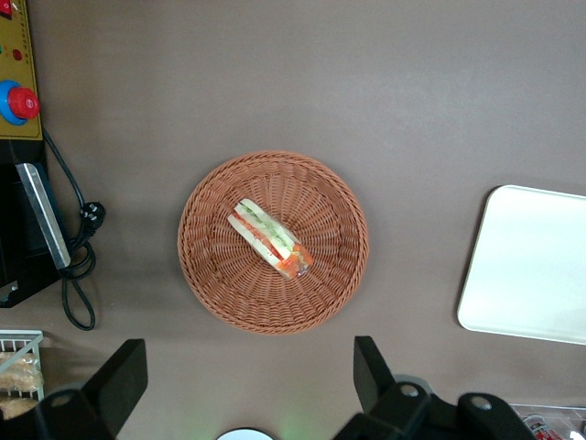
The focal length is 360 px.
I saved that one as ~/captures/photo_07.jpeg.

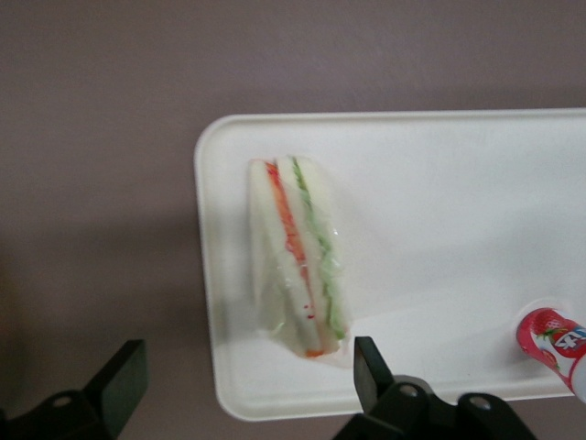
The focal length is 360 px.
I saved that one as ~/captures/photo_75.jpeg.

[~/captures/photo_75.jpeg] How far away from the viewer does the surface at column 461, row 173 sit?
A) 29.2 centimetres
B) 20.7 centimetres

A

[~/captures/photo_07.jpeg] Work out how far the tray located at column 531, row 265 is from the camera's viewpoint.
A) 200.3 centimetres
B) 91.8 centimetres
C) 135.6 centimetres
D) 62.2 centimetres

D

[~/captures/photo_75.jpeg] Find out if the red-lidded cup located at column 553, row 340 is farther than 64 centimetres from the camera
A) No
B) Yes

A

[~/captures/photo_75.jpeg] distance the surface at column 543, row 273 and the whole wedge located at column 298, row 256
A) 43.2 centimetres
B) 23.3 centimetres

B

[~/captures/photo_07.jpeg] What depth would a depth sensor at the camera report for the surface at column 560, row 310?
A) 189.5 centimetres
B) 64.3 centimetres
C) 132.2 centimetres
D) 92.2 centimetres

B

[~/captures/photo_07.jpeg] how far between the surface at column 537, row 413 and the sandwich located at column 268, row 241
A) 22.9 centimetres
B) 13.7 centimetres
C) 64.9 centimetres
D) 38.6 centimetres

C

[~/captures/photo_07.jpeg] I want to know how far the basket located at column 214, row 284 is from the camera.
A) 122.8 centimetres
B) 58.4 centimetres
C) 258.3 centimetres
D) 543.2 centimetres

B

